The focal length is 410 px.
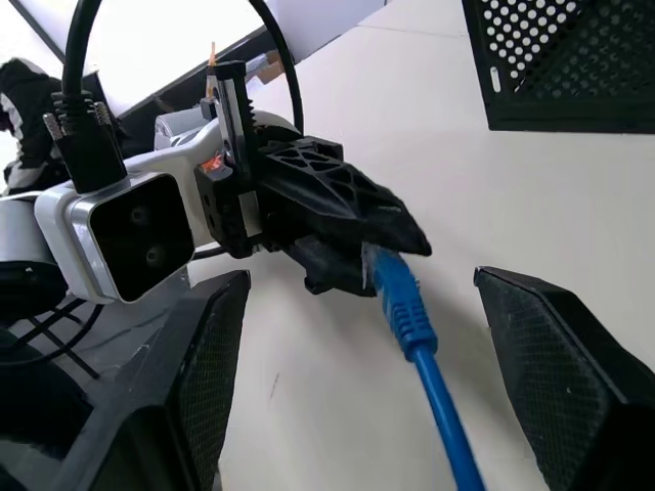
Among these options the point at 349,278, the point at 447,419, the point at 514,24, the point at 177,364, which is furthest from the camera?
the point at 514,24

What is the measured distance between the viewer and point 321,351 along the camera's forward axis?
0.731 ft

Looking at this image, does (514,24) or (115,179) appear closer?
(115,179)

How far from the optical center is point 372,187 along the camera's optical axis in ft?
0.408

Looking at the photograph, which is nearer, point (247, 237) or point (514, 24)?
point (247, 237)

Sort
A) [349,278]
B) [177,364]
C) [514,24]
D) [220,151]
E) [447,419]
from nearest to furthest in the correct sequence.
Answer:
[177,364], [447,419], [349,278], [220,151], [514,24]

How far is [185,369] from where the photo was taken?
2.46 inches

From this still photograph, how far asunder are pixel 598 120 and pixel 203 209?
0.243 metres

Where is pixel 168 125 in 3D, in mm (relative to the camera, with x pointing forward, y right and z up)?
(215, -82, 64)

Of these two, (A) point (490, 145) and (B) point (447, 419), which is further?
(A) point (490, 145)

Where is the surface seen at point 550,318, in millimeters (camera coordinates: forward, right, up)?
(71, 40, -13)

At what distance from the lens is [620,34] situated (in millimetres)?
213

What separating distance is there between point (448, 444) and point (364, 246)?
0.062 m

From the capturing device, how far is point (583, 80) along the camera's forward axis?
0.783 ft

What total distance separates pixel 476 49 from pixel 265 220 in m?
0.192

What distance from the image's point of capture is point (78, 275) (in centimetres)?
14.8

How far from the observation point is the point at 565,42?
0.232 metres

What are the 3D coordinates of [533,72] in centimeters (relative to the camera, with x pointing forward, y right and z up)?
(25.3, 13.4, 11.0)

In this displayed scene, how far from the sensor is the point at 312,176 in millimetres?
132

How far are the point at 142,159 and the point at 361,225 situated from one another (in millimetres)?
110

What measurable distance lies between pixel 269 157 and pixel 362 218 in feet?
0.195

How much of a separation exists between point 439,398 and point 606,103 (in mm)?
238

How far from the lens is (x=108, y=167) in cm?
14.6
